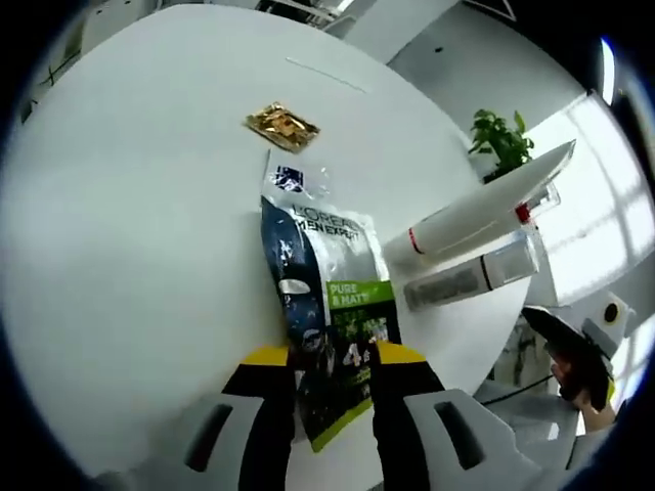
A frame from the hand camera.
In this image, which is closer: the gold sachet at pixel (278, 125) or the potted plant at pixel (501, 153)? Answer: The gold sachet, it seems.
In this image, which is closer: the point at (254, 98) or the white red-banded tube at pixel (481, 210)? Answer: The white red-banded tube at pixel (481, 210), it seems.
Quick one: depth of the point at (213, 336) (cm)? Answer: The depth is 10.0 centimetres.
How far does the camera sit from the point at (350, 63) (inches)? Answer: 17.5 inches, roughly.
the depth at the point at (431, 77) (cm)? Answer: Somewhere near 205.3 centimetres.
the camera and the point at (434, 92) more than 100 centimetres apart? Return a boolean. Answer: true
